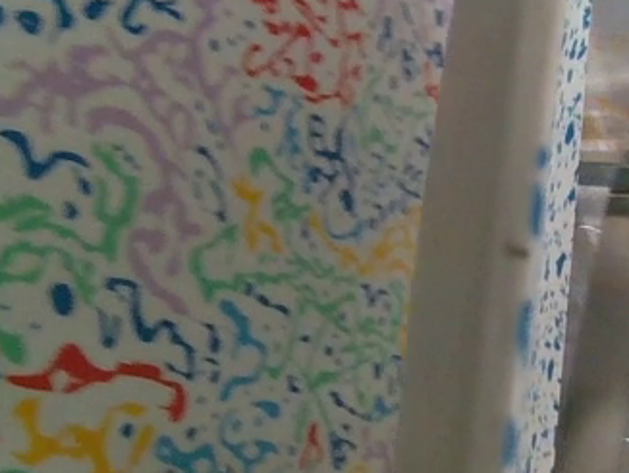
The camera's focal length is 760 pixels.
(1) Depth to the point at (382, 6), please. I need it in cm. Answer in JSON.
Solution: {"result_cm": 22.3}
(2) Estimate how far from the lens the point at (500, 139) is. I need it in cm. Answer in JSON.
Solution: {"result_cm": 7.0}
(3) Which is nearer in depth, the point at (91, 4) or the point at (261, 6)? Answer in JSON.
Solution: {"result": "point at (91, 4)"}
(4) How far away from the viewer does the point at (116, 66) sit? I need it in cm. Answer in JSON.
Solution: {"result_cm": 14.4}
(5) Let me check the distance from the point at (365, 255) to the point at (116, 66). I need it in cm. Answer in JSON.
Solution: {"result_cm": 10.2}
(6) I need to know: is the point at (365, 255) over 30 centimeters from the camera? Answer in JSON.
Solution: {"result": false}
(7) How far does the point at (26, 408) lie from the point of view of this shot? I need it in cm. Answer in JSON.
Solution: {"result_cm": 13.2}
(8) how far between the point at (382, 6) and the point at (500, 139)
I need it in cm. Answer in JSON.
Solution: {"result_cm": 16.4}
